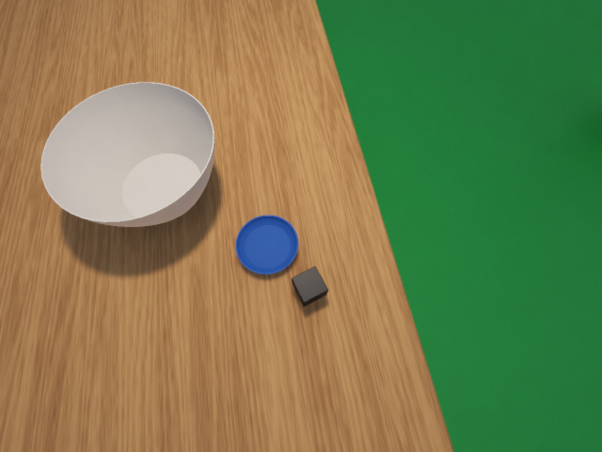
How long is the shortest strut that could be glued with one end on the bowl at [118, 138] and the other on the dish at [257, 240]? 6 cm
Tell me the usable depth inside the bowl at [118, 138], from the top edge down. 8 cm
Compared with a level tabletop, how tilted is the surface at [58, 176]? 73 deg
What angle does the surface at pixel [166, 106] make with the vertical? 20 deg
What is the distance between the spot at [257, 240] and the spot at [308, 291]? 9 cm
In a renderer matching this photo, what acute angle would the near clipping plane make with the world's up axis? 67 deg
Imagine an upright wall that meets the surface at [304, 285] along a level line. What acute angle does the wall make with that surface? 90 deg
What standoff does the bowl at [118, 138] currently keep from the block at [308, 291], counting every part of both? 13 cm
